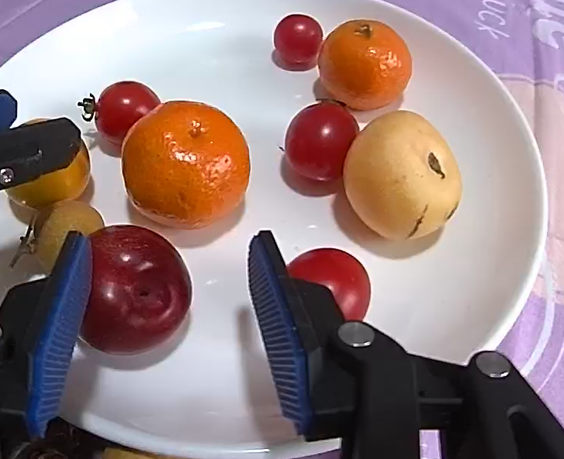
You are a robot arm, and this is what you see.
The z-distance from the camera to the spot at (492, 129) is 20.1 cm.
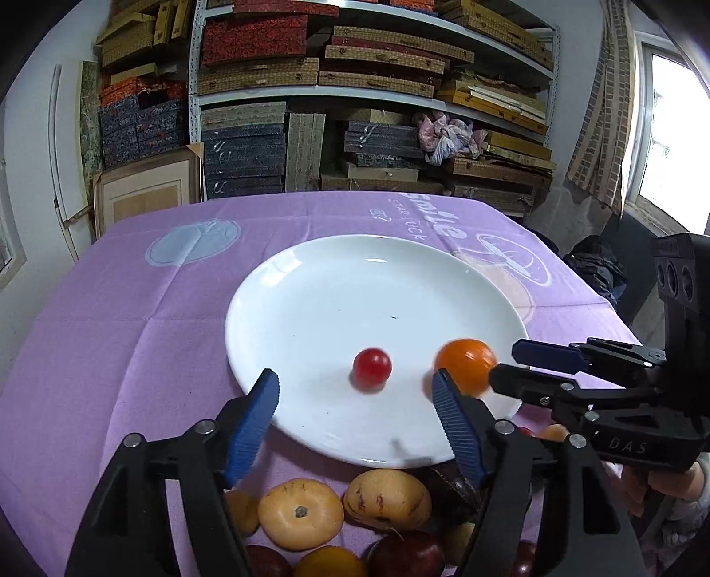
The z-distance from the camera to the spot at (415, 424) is 17.0 cm.
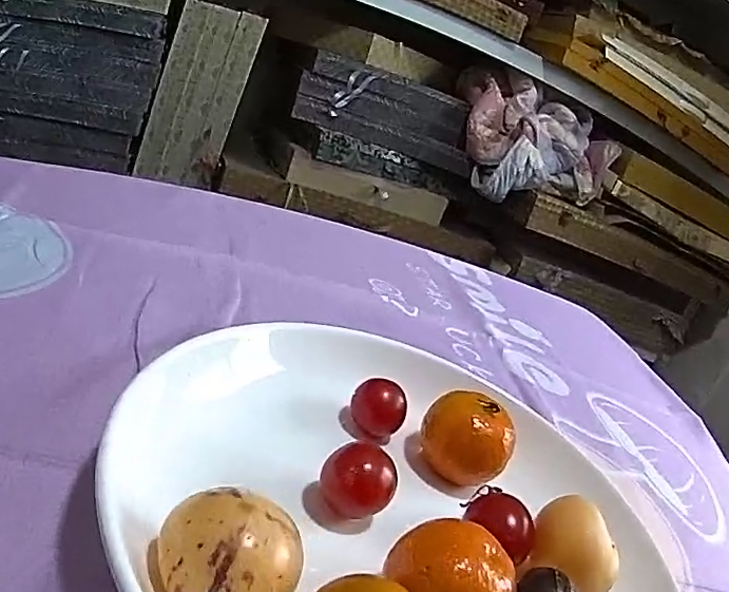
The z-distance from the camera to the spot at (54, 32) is 108.3 cm.
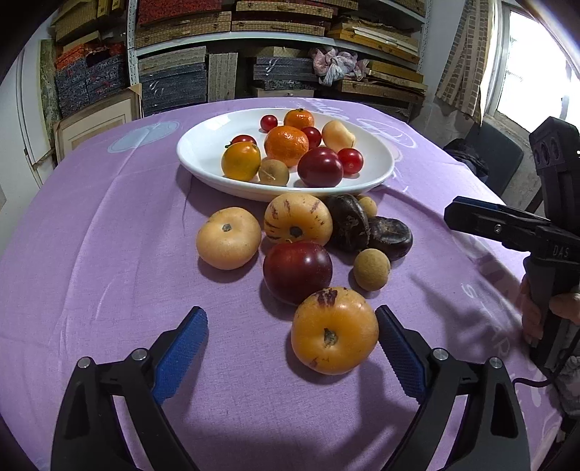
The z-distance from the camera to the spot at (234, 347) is 11.8 cm.
